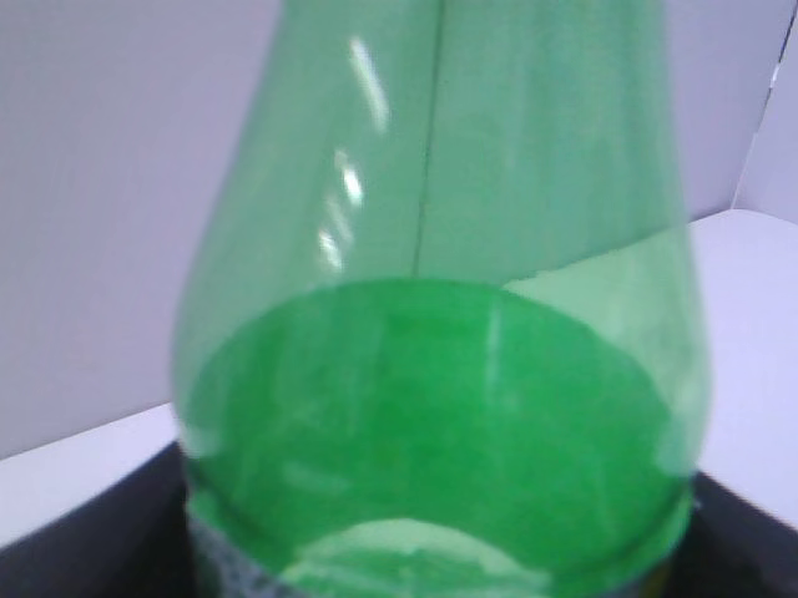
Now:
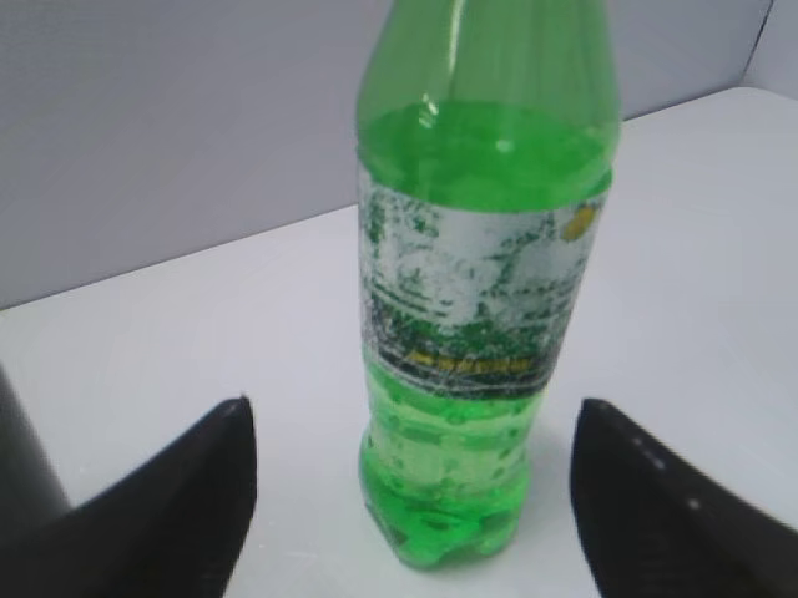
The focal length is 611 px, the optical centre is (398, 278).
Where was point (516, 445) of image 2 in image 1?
out of view
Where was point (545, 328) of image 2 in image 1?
out of view
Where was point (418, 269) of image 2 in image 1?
out of view
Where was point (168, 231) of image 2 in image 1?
[26, 394]
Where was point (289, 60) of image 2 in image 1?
[196, 181]
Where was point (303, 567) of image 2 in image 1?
out of view
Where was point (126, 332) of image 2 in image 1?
out of view
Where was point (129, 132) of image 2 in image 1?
out of view
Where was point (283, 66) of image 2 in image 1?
[188, 189]
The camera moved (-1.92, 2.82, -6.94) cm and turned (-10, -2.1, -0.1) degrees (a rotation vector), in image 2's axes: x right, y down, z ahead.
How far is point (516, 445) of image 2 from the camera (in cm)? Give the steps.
In image 1: out of view, so can't triangulate
Estimated depth ≈ 19.1 cm
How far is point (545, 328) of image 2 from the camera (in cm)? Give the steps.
In image 1: out of view, so can't triangulate
Estimated depth ≈ 15.1 cm
